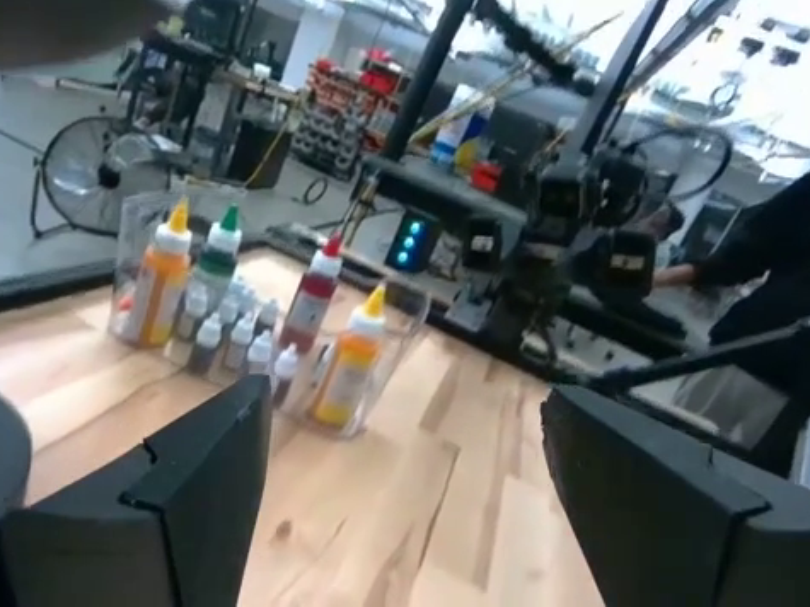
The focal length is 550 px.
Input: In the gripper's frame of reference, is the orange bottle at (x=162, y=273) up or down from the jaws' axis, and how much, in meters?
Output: Shift 0.064 m down.
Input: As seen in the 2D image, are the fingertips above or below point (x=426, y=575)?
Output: The fingertips appear above point (x=426, y=575) in the 2D image.
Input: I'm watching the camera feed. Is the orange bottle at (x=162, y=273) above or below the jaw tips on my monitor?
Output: In the photo, the orange bottle at (x=162, y=273) is above the jaw tips.
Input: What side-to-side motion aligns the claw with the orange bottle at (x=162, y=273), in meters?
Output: 0.162 m to the left or so.
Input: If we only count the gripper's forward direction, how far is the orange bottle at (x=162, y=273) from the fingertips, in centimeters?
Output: 30.2 cm.
